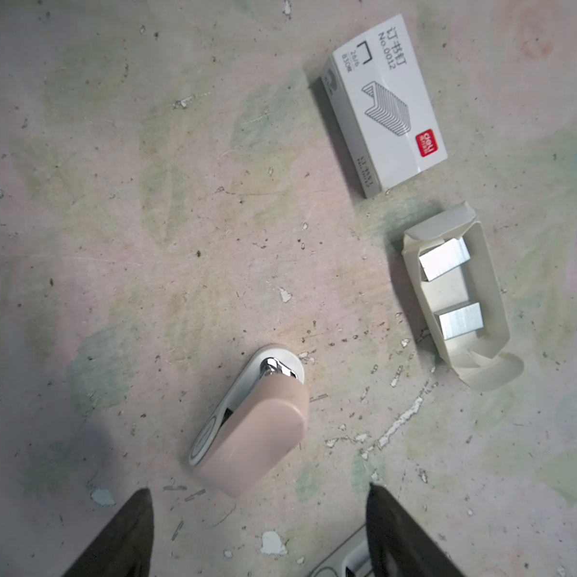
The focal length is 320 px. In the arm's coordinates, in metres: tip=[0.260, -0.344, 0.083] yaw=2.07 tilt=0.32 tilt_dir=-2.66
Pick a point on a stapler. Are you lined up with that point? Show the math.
Stapler: pixel (254, 429)
Going straight down, the gripper lands at: (254, 436)
Error right in the image ≈ -0.001 m
Error up in the image ≈ 0.003 m
Image right, in the arm's axes = (cos(yaw), sin(yaw)) = (cos(2.07), sin(2.07)) = (-0.479, 0.878)
Image up, in the arm's axes = (-sin(yaw), cos(yaw)) = (-0.878, -0.479)
Move = error right * image right + error up * image up = -0.001 * (-0.479, 0.878) + 0.003 * (-0.878, -0.479) = (-0.002, -0.002) m
New position = tip + move = (0.260, -0.344) + (-0.002, -0.002) = (0.258, -0.346) m
Distance to move = sqrt((-0.002)^2 + (-0.002)^2) = 0.003 m
Lined up (within 0.02 m)? 0.003 < 0.02, so yes
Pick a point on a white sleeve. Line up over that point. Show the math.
White sleeve: pixel (383, 105)
Going straight down, the gripper lands at: (254, 436)
Error right in the image ≈ 0.053 m
Error up in the image ≈ 0.124 m
Image right, in the arm's axes = (cos(yaw), sin(yaw)) = (cos(2.07), sin(2.07)) = (-0.479, 0.878)
Image up, in the arm's axes = (-sin(yaw), cos(yaw)) = (-0.878, -0.479)
Move = error right * image right + error up * image up = 0.053 * (-0.479, 0.878) + 0.124 * (-0.878, -0.479) = (-0.134, -0.013) m
New position = tip + move = (0.260, -0.344) + (-0.134, -0.013) = (0.126, -0.357) m
Distance to move = sqrt((-0.134)^2 + (-0.013)^2) = 0.135 m
Lined up already (within 0.02 m)? 0.135 >= 0.02, so no
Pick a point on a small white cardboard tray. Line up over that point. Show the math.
Small white cardboard tray: pixel (488, 279)
Going straight down, the gripper lands at: (254, 436)
Error right in the image ≈ 0.111 m
Error up in the image ≈ 0.057 m
Image right, in the arm's axes = (cos(yaw), sin(yaw)) = (cos(2.07), sin(2.07)) = (-0.479, 0.878)
Image up, in the arm's axes = (-sin(yaw), cos(yaw)) = (-0.878, -0.479)
Move = error right * image right + error up * image up = 0.111 * (-0.479, 0.878) + 0.057 * (-0.878, -0.479) = (-0.103, 0.070) m
New position = tip + move = (0.260, -0.344) + (-0.103, 0.070) = (0.157, -0.274) m
Distance to move = sqrt((-0.103)^2 + 0.070^2) = 0.125 m
Lined up already (within 0.02 m)? 0.125 >= 0.02, so no
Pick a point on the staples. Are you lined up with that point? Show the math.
Staples: pixel (444, 261)
Going straight down, the gripper lands at: (254, 436)
Error right in the image ≈ 0.090 m
Error up in the image ≈ 0.065 m
Image right, in the arm's axes = (cos(yaw), sin(yaw)) = (cos(2.07), sin(2.07)) = (-0.479, 0.878)
Image up, in the arm's axes = (-sin(yaw), cos(yaw)) = (-0.878, -0.479)
Move = error right * image right + error up * image up = 0.090 * (-0.479, 0.878) + 0.065 * (-0.878, -0.479) = (-0.100, 0.048) m
New position = tip + move = (0.260, -0.344) + (-0.100, 0.048) = (0.160, -0.296) m
Distance to move = sqrt((-0.100)^2 + 0.048^2) = 0.111 m
Lined up (within 0.02 m)? 0.111 >= 0.02, so no
